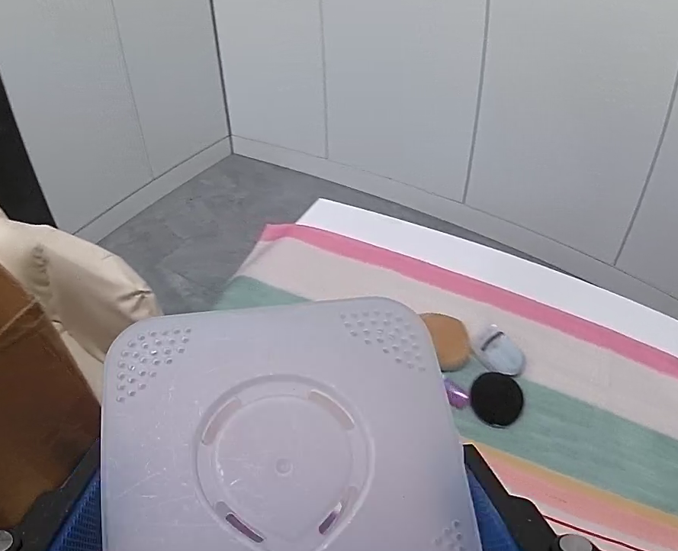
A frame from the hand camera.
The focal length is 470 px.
The distance from the camera to the point at 149,136 is 134.3 cm.
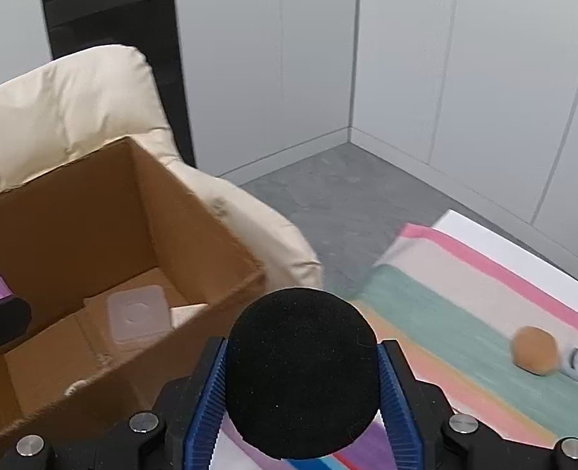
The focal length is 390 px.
The distance from the camera to the point at 390,199 is 141.1 cm.
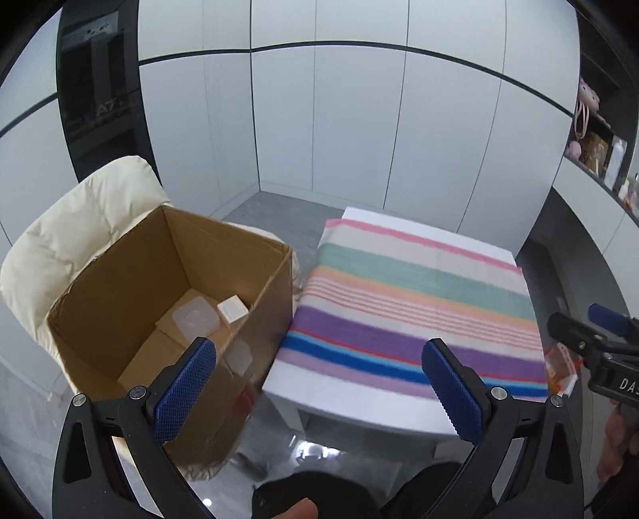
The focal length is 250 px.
The distance from the camera to the point at 178,197 is 106.2 cm.
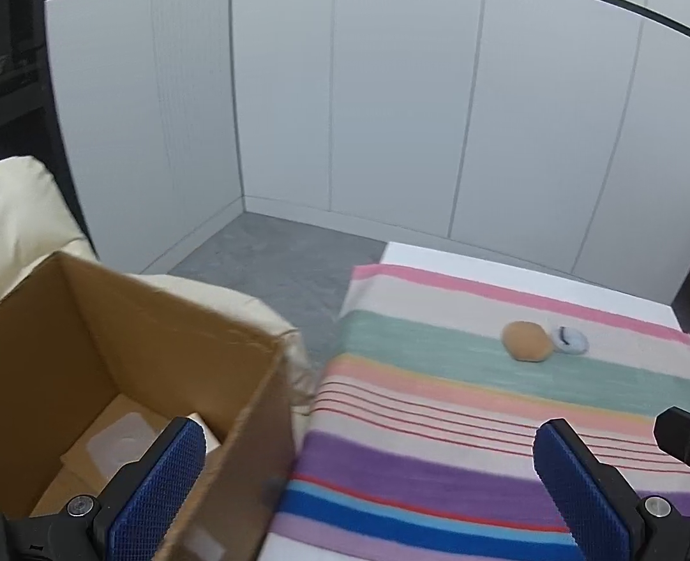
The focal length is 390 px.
The distance from the camera to the point at 657,166 is 87.7 cm.
